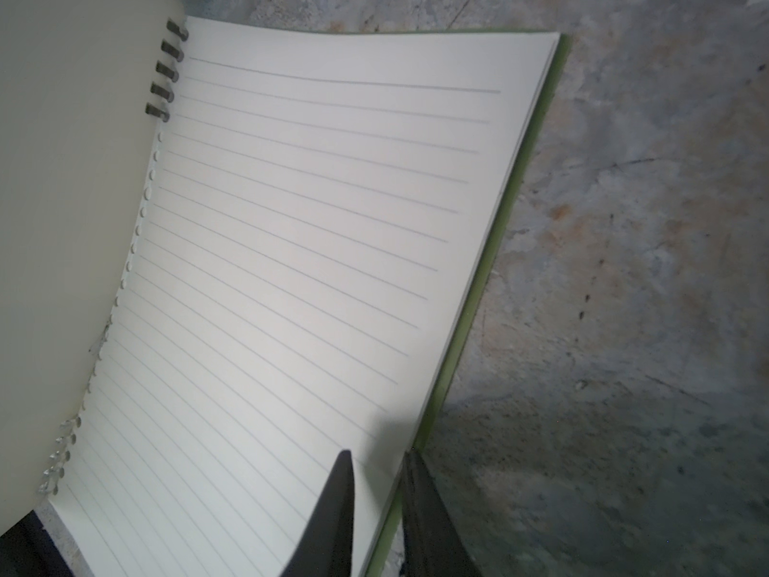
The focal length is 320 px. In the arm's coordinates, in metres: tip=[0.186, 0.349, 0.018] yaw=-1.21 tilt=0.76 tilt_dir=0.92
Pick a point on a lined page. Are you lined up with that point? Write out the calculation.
Lined page: pixel (337, 149)
Where the gripper would land if it went straight down: (390, 457)
Gap right in the picture ≈ -0.020 m
Gap up in the picture ≈ 0.104 m
Picture right, in the arm's axes = (cos(yaw), sin(yaw)) = (cos(-1.21), sin(-1.21)) = (0.353, -0.936)
Picture up, in the arm's axes = (-sin(yaw), cos(yaw)) = (0.936, 0.353)
Move = gap right × picture right + gap up × picture up = -0.020 × (0.353, -0.936) + 0.104 × (0.936, 0.353) = (0.090, 0.055) m
Goal = tip + move = (0.186, 0.349) + (0.090, 0.055) = (0.276, 0.404) m
Length of the move = √(0.090² + 0.055²) = 0.105 m
Lined up (within 0.02 m)? 0.105 ≥ 0.02, so no
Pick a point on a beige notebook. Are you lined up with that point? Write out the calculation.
Beige notebook: pixel (254, 283)
Where the gripper would land if it went straight down: (390, 457)
Gap right in the picture ≈ -0.059 m
Gap up in the picture ≈ 0.058 m
Picture right, in the arm's axes = (cos(yaw), sin(yaw)) = (cos(-1.21), sin(-1.21)) = (0.353, -0.936)
Picture up, in the arm's axes = (-sin(yaw), cos(yaw)) = (0.936, 0.353)
Move = gap right × picture right + gap up × picture up = -0.059 × (0.353, -0.936) + 0.058 × (0.936, 0.353) = (0.033, 0.076) m
Goal = tip + move = (0.186, 0.349) + (0.033, 0.076) = (0.219, 0.425) m
Length of the move = √(0.033² + 0.076²) = 0.083 m
Lined up (within 0.02 m)? 0.083 ≥ 0.02, so no
